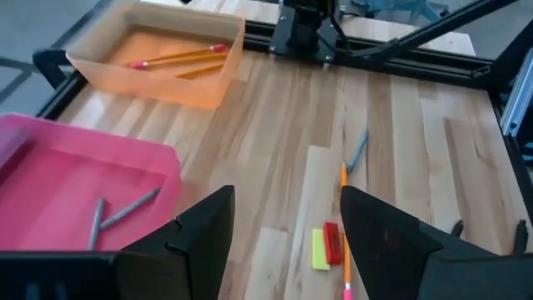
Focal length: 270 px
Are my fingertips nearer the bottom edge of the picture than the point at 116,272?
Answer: no
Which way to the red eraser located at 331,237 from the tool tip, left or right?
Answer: right
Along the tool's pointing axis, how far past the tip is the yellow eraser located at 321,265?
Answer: 16.5 centimetres
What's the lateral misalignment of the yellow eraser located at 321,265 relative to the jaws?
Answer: right by 5.3 centimetres
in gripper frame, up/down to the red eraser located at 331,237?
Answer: down by 15.9 centimetres
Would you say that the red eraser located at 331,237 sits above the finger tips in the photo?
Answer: no
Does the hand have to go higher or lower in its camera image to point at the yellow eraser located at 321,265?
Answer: down
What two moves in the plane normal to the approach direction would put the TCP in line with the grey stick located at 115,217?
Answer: left by 20.9 centimetres, down by 14.3 centimetres
